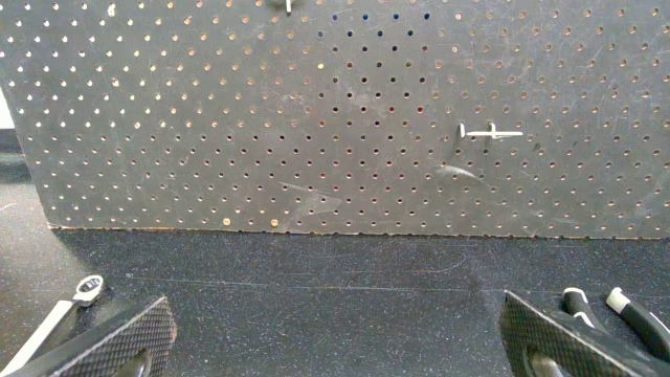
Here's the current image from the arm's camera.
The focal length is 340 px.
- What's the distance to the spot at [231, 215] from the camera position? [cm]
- 36.6 cm
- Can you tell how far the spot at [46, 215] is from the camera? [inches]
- 14.9 in
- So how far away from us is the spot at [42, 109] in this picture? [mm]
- 334 mm
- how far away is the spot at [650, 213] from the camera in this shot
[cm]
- 33.4 cm
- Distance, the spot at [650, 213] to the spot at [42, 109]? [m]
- 0.612 m
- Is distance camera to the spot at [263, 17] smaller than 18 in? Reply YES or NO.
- YES
